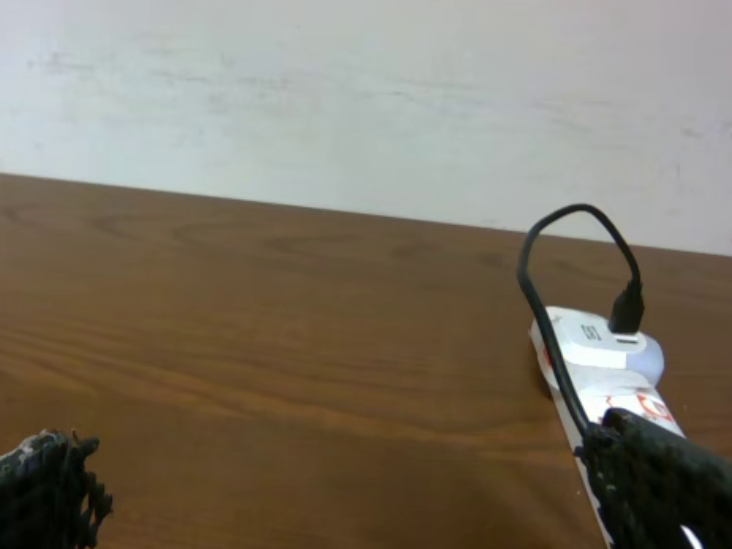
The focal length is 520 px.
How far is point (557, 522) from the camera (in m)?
0.265
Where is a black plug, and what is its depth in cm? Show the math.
Position in the image: (630, 307)
Edges: (621, 333), (636, 281)
Size in the image = sqrt((636 - 621)^2 + (333 - 281)^2) = 54 px
Actual size ≈ 3.3 cm
Distance = focal length * actual size / size in the image = 520 * 3.3 / 54 = 31.8 cm
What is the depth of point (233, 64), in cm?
55.2
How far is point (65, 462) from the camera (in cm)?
8.5
